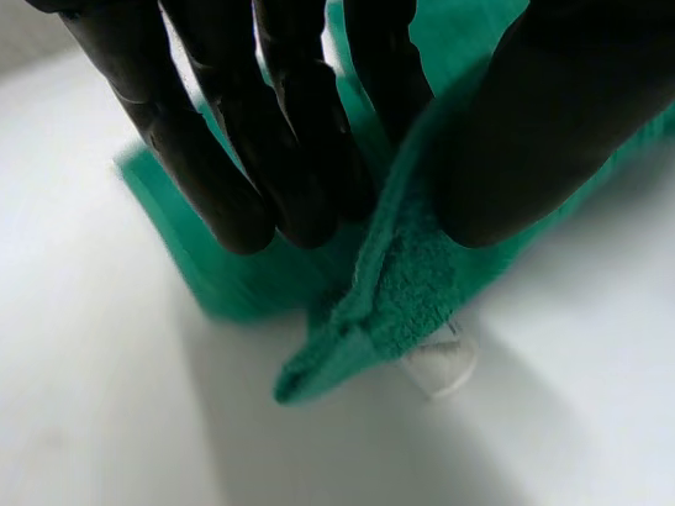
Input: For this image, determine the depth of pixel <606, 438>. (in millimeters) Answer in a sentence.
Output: The distance from the camera to pixel <606, 438> is 210 mm.
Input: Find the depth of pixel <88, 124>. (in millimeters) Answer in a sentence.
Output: Along the camera's viewing axis, pixel <88, 124> is 487 mm out.
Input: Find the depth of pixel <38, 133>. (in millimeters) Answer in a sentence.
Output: The range from the camera to pixel <38, 133> is 488 mm.
